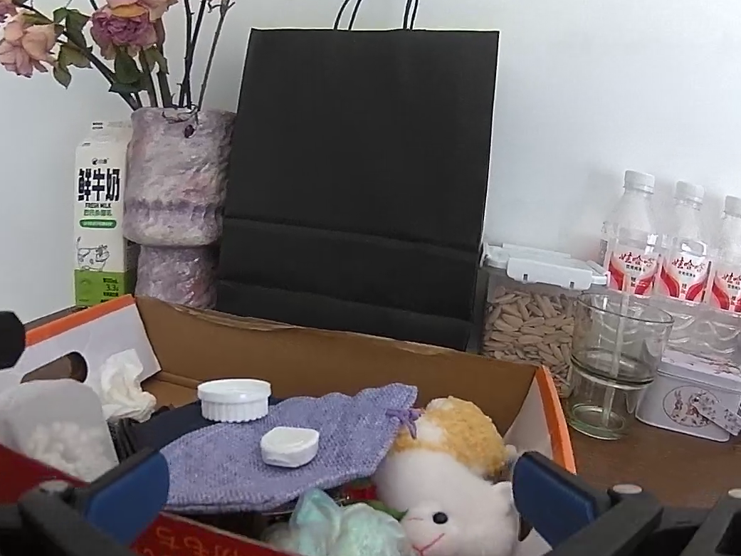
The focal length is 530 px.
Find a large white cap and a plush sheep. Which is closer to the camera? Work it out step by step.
Large white cap: pixel (235, 400), depth ≈ 27.6 cm
Plush sheep: pixel (455, 492), depth ≈ 23.5 cm
Depths: 23.5 < 27.6
Closer: plush sheep
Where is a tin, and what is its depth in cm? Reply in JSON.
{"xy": [694, 393], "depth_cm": 40.4}
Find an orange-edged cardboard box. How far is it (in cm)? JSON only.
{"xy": [342, 361], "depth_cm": 37.9}
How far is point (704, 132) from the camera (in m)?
0.456
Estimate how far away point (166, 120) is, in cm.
49.5
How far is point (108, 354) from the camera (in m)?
0.382
